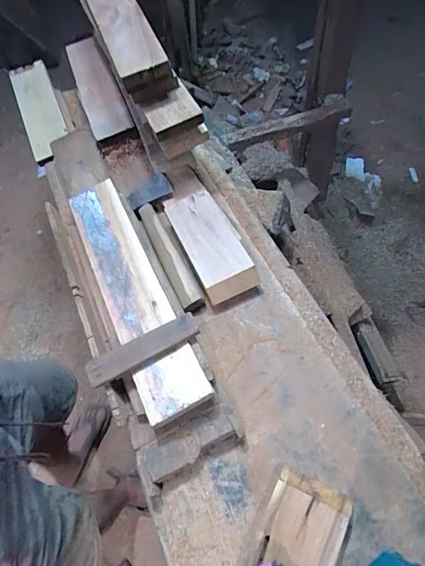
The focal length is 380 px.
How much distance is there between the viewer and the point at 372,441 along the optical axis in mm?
595

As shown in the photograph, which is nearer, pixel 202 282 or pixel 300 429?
pixel 300 429

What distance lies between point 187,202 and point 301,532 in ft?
2.145

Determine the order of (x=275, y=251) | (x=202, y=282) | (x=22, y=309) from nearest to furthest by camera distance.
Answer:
(x=202, y=282) < (x=275, y=251) < (x=22, y=309)

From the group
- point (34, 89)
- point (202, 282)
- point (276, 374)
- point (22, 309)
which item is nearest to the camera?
point (276, 374)

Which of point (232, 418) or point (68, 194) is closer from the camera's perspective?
point (232, 418)

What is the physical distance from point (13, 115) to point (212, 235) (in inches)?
84.53

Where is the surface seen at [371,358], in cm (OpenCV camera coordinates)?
(54.1, 25.5, 128.6)

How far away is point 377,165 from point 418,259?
0.624 metres

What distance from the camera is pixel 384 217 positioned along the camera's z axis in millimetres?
1828

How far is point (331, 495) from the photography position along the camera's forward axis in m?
0.562

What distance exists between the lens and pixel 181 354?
24.35 inches

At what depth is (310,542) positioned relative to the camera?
0.518 meters

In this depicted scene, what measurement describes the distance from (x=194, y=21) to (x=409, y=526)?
229.6 cm

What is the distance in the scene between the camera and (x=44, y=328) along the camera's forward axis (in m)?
1.518

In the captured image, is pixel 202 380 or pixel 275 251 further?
pixel 275 251

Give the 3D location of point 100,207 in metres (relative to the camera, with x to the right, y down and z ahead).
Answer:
(-0.244, -0.165, 0.826)

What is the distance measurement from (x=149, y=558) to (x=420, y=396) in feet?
3.650

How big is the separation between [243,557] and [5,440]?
0.369 metres

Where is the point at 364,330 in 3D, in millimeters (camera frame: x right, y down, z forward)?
(531, 167, 1324)

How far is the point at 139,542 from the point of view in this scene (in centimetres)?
111.6

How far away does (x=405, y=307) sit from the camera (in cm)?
162.7

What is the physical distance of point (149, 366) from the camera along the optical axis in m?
0.615
